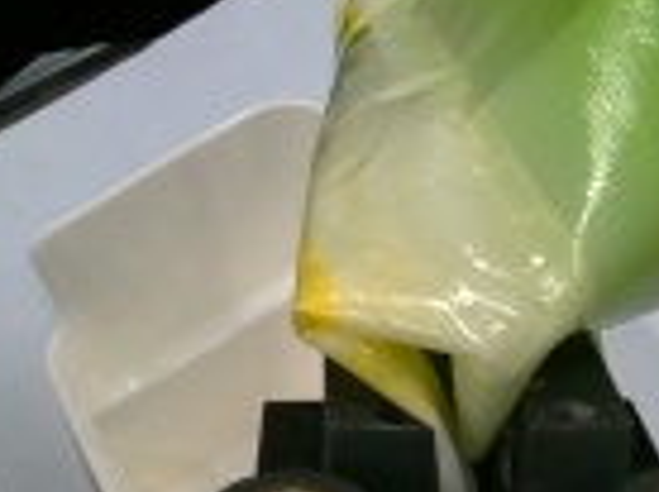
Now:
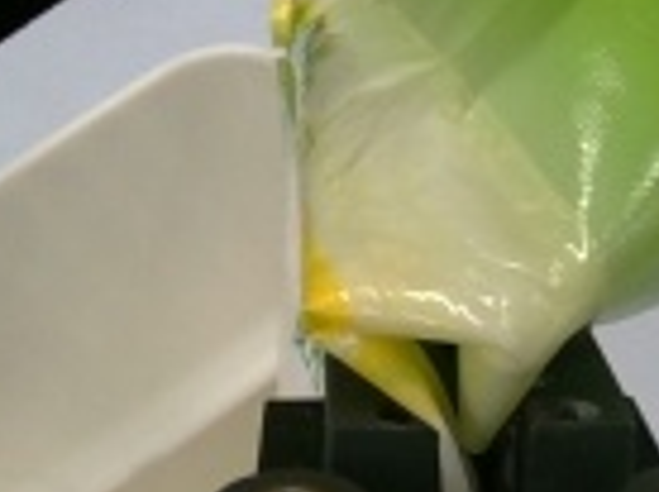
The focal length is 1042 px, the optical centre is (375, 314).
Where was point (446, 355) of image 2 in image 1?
moved
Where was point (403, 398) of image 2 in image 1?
moved
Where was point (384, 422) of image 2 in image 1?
on the gripper
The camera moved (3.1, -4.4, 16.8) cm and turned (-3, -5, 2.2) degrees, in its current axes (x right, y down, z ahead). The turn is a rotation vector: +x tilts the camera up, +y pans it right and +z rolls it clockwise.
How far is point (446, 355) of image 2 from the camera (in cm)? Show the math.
Match in image 1: it moved, so can't triangulate
Depth: about 9.1 cm
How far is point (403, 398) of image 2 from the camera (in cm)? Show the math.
Match in image 1: it moved, so can't triangulate
Depth: about 8.7 cm
